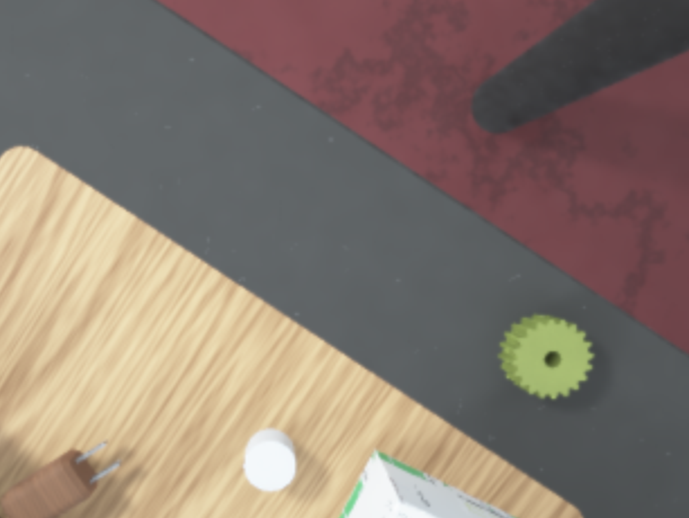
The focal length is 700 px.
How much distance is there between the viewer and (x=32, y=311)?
1.138 ft

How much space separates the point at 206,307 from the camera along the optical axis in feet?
1.168

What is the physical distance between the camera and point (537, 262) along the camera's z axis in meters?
0.373

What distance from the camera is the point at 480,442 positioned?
0.373 metres

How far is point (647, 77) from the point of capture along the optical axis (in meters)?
1.226

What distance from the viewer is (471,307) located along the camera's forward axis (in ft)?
1.216

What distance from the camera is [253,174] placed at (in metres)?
0.357

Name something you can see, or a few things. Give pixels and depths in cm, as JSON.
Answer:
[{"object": "cap", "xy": [271, 460], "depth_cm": 33.9}, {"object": "gear", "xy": [557, 363], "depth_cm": 35.6}, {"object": "plug", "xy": [52, 489], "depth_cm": 32.4}]

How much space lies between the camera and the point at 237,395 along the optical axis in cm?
35.9
